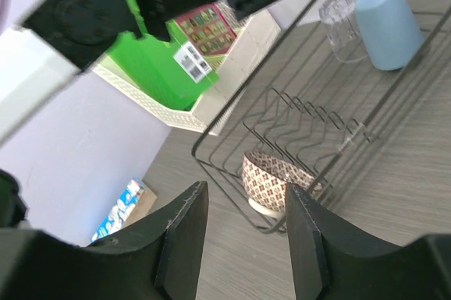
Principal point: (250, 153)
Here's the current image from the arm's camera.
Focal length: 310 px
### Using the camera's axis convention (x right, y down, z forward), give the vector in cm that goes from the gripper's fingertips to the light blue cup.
(19.1, -18.8, 26.3)

